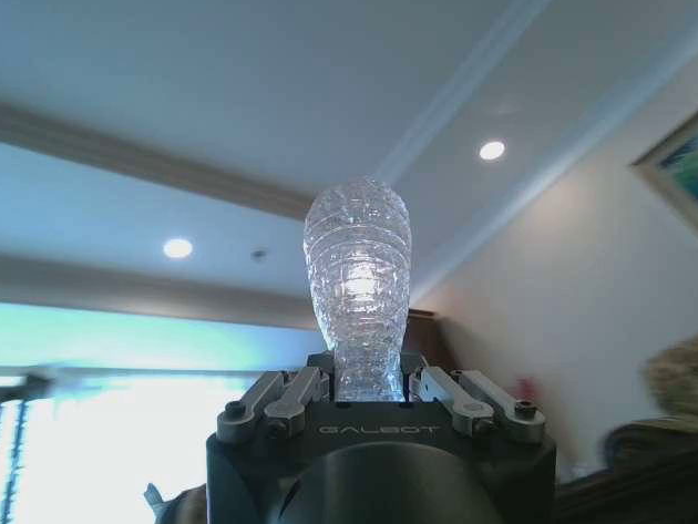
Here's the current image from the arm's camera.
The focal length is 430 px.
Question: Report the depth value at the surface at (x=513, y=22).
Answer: I'd estimate 168.4 cm.

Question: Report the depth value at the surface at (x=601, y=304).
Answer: I'd estimate 209.1 cm.

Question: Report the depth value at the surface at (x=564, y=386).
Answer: I'd estimate 216.6 cm.

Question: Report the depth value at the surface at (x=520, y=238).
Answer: I'd estimate 247.6 cm.

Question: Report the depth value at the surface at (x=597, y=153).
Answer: I'd estimate 219.5 cm.

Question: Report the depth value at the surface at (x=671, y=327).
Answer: I'd estimate 187.4 cm.

